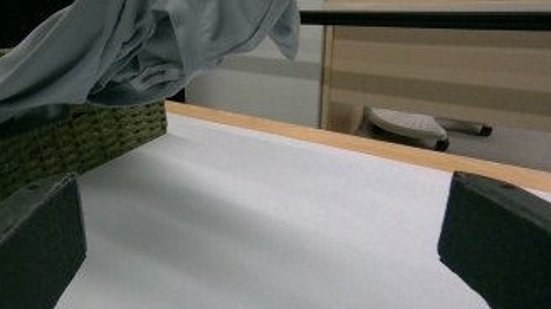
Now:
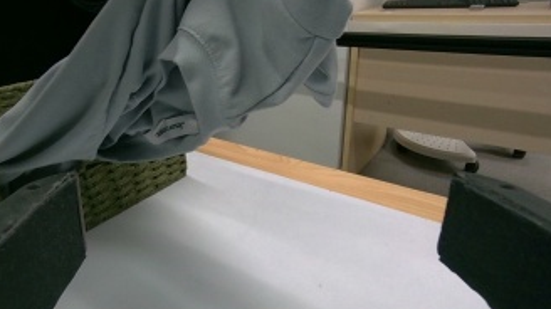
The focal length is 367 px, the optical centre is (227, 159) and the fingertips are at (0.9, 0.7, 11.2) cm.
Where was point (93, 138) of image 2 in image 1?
[85, 82]
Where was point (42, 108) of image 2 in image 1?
[43, 51]
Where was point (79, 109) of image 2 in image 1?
[77, 54]
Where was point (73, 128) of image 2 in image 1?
[68, 72]
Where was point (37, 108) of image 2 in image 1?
[39, 51]
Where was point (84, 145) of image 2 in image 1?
[77, 88]
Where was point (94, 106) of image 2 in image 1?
[91, 51]
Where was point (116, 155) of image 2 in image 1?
[104, 100]
